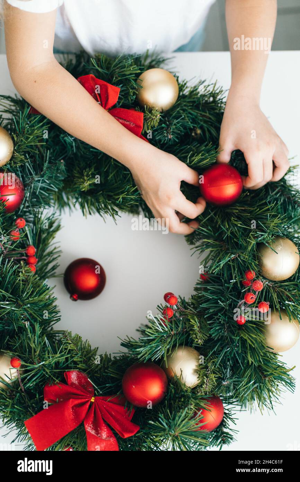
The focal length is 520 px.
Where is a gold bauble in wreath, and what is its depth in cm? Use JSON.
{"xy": [157, 89], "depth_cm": 71.3}
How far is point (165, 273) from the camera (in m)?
0.767
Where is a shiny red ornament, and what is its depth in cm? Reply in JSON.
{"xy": [144, 384], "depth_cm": 65.2}
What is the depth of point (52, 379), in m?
0.679
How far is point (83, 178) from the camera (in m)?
0.727
